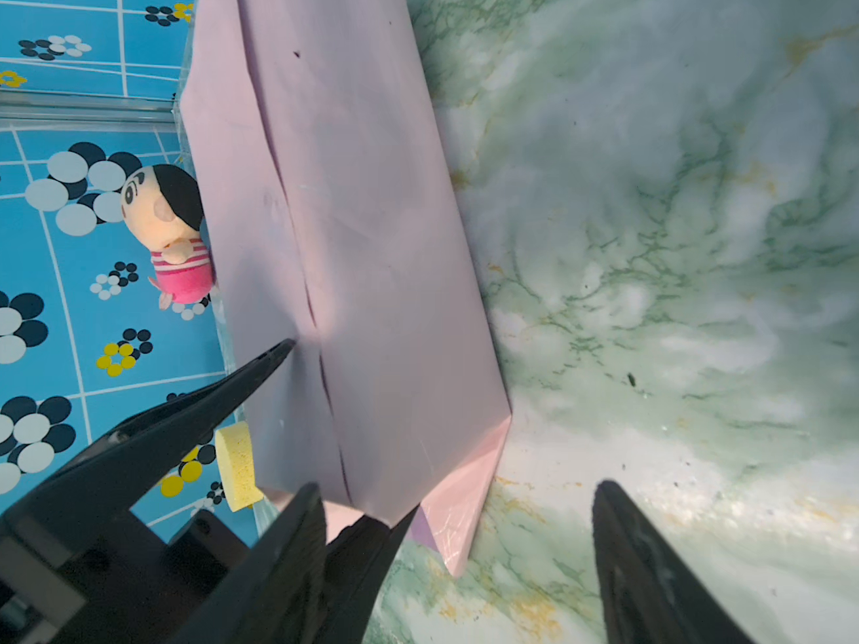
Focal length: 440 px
[INFO] the wrapping paper near column 340, row 251 left or right of hand: left
[INFO] wrist-cam vertical offset from the tool axis to the wrapping paper near column 340, row 251: up: 0.8 inches
